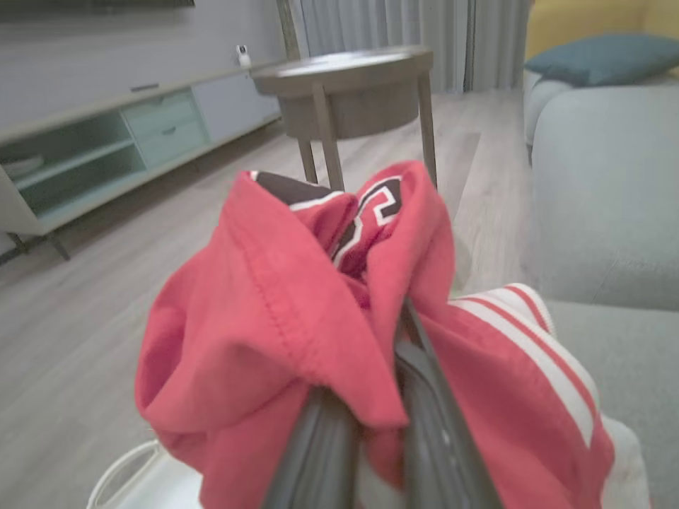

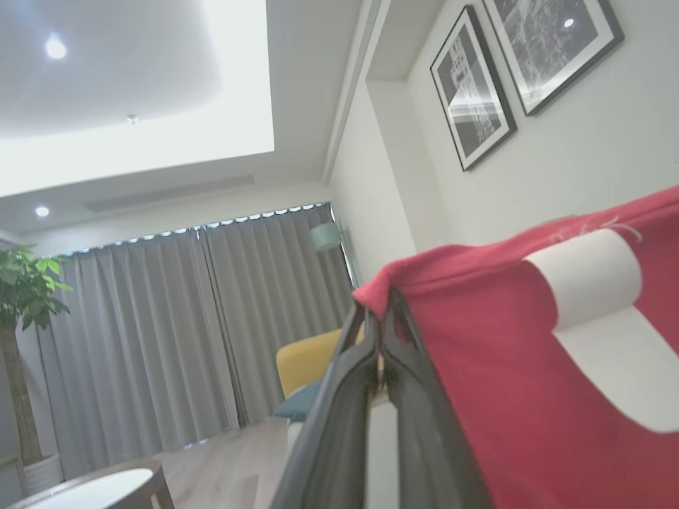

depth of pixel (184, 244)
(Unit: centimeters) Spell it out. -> three hundred seventy-six centimetres
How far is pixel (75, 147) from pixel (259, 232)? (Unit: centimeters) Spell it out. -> one hundred seventy-one centimetres
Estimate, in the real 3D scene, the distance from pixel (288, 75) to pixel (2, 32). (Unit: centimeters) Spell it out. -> one hundred forty-one centimetres
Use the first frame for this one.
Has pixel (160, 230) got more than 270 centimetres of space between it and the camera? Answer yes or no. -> no
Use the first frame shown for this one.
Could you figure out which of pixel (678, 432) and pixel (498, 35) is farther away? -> pixel (498, 35)
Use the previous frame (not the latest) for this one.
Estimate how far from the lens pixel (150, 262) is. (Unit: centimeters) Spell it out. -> one hundred thirty-eight centimetres
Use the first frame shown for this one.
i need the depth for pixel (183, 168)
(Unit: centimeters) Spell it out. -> two hundred forty-four centimetres
